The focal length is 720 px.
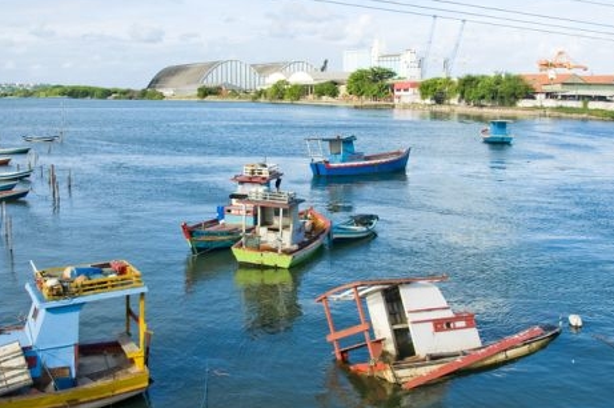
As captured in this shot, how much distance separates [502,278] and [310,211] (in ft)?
39.0

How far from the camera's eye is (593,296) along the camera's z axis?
100 feet

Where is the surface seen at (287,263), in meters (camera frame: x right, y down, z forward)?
(-0.94, 2.77, 33.70)

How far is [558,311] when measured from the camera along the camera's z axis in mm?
28644

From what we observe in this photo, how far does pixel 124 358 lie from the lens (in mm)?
20775

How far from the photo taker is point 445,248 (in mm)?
39212

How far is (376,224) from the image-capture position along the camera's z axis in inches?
1798

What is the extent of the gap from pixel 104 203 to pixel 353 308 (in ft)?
94.9

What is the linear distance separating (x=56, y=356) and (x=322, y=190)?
43.7m

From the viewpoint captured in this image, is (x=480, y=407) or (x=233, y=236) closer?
(x=480, y=407)

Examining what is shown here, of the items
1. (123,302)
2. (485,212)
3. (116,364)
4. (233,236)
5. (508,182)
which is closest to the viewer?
(116,364)

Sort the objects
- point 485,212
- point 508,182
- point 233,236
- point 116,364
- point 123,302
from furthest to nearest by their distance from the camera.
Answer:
1. point 508,182
2. point 485,212
3. point 233,236
4. point 123,302
5. point 116,364

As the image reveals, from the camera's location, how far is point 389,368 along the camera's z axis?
21509 mm

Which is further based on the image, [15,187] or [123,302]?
[15,187]

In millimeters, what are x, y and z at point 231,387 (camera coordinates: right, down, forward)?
(-2263, 5452, 21424)

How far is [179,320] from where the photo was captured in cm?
2728

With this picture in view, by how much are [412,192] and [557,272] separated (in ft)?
85.3

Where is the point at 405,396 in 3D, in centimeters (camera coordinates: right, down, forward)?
(285, 559, 2107)

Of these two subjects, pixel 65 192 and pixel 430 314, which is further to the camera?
pixel 65 192

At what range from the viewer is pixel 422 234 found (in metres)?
43.5

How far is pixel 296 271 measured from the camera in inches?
1353

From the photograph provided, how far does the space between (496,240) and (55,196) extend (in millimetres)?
30721

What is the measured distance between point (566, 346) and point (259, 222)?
1562cm
